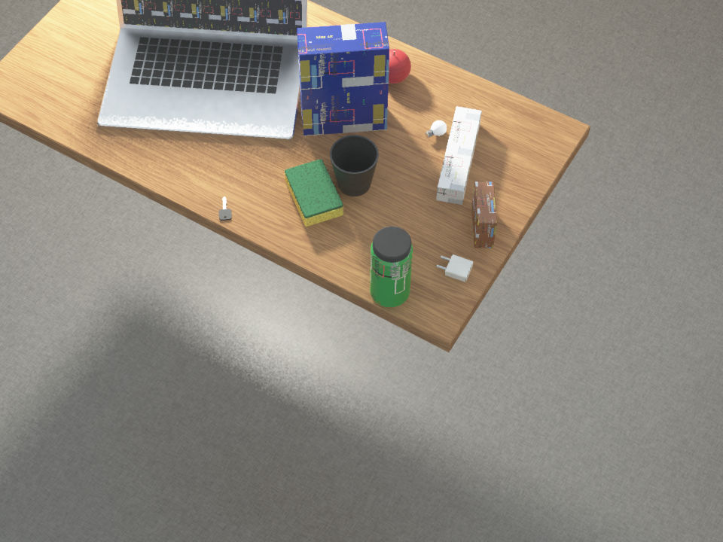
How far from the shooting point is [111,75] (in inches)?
92.62

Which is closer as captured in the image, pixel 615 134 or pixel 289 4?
pixel 289 4

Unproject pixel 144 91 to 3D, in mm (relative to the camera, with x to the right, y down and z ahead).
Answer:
(-386, -319, 2333)

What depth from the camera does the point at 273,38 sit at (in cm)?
240.2

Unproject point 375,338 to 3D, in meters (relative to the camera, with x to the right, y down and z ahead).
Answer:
(0.033, 0.162, 3.152)

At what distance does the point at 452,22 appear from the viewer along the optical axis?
3705 mm

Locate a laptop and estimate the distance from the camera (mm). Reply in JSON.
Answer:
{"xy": [205, 68], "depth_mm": 2362}

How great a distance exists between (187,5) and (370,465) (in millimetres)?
1151

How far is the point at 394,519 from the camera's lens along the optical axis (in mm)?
2905

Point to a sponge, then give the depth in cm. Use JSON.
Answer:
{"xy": [313, 192], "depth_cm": 219.3}

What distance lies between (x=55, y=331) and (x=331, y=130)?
3.847ft

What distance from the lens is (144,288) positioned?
322.5 cm

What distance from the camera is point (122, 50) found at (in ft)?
7.83

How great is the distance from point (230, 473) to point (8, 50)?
4.718 feet

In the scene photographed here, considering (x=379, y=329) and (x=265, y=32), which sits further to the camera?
(x=379, y=329)

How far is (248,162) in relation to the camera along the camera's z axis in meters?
2.26

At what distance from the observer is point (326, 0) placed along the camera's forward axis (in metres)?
3.75

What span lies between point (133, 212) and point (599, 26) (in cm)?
140.7

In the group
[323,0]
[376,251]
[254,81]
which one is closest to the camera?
[376,251]
